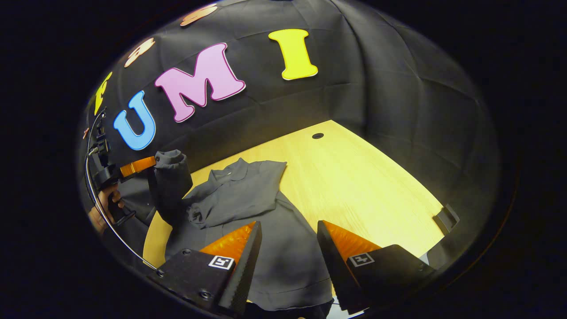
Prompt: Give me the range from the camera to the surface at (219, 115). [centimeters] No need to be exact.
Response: 55 centimeters

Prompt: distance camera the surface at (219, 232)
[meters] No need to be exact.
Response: 0.34 meters

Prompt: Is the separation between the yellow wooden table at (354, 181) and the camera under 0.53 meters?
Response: Yes

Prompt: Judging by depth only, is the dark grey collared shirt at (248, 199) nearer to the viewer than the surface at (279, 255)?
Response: No

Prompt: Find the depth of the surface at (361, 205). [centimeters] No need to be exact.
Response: 28 centimeters

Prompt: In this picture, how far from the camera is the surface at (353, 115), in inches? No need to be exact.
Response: 25 inches

